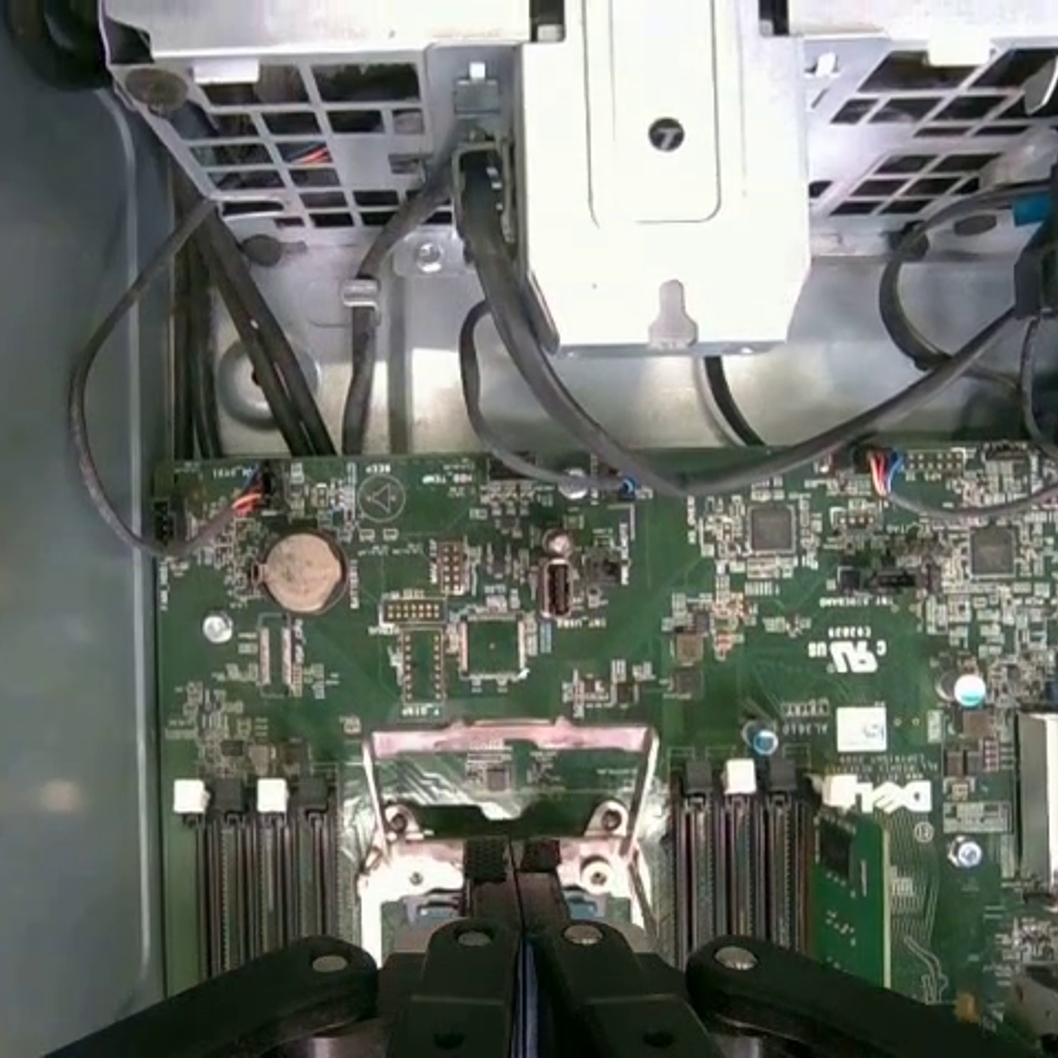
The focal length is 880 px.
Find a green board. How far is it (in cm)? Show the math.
Pixel: (799, 607)
Endpoints: (159, 727), (1014, 743)
Size in the image = sqrt((1014 - 159)**2 + (743 - 727)**2) = 855 px
Actual size ~ 22.5 cm
Depth = focal length * actual size / size in the image = 880 * 22.5 / 855 = 23.2 cm
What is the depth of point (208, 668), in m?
0.230
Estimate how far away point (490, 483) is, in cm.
23.0
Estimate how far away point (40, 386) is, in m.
0.178
